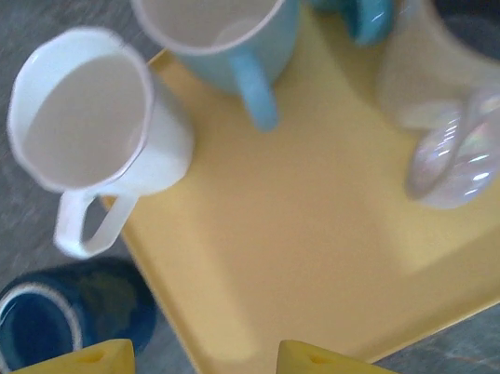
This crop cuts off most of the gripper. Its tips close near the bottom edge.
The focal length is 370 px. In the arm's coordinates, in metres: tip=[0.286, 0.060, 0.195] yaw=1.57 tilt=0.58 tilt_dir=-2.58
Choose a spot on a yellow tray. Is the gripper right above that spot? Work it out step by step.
Yellow tray: pixel (295, 251)
Spot straight below the gripper: (288, 275)
Gap right in the image ≈ 0.005 m
Gap up in the image ≈ 0.018 m
Image right, in the arm's axes = (cos(yaw), sin(yaw)) = (cos(1.57), sin(1.57)) = (0.001, 1.000)
Image up, in the arm's axes = (-sin(yaw), cos(yaw)) = (-1.000, 0.001)
Move = gap right × image right + gap up × image up = 0.005 × (0.001, 1.000) + 0.018 × (-1.000, 0.001) = (-0.018, 0.005) m
Goal = tip + move = (0.286, 0.060) + (-0.018, 0.005) = (0.268, 0.065) m
Length of the move = √((-0.018)² + 0.005²) = 0.019 m
Lined up (within 0.02 m)? 0.019 < 0.02, so yes
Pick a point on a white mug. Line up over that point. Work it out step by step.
White mug: pixel (90, 121)
Spot straight below the gripper: (288, 275)
Gap right in the image ≈ -0.120 m
Gap up in the image ≈ 0.105 m
Image right, in the arm's axes = (cos(yaw), sin(yaw)) = (cos(1.57), sin(1.57)) = (0.001, 1.000)
Image up, in the arm's axes = (-sin(yaw), cos(yaw)) = (-1.000, 0.001)
Move = gap right × image right + gap up × image up = -0.120 × (0.001, 1.000) + 0.105 × (-1.000, 0.001) = (-0.105, -0.120) m
Goal = tip + move = (0.286, 0.060) + (-0.105, -0.120) = (0.181, -0.060) m
Length of the move = √((-0.105)² + (-0.120)²) = 0.159 m
Lined up to begin with (within 0.02 m)? 0.159 ≥ 0.02, so no
